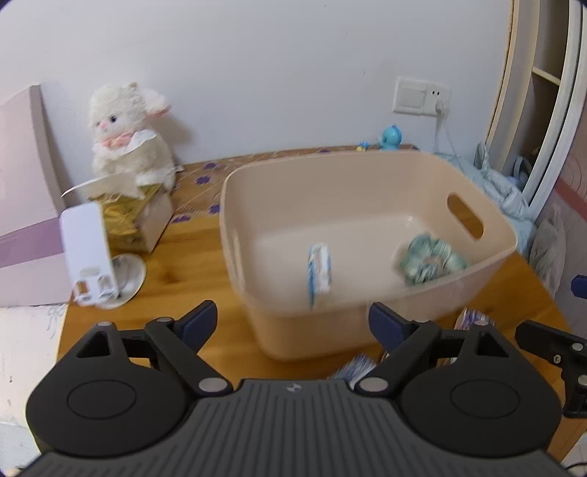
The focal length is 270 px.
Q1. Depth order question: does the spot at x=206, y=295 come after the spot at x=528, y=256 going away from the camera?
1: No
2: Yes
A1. 1

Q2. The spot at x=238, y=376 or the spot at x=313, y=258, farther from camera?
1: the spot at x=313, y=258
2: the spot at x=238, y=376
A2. 1

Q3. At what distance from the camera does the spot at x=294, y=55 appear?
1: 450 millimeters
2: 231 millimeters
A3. 1

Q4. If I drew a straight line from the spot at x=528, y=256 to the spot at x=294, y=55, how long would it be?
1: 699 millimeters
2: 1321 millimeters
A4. 1

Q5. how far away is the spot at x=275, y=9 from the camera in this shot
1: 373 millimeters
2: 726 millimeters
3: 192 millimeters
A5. 1

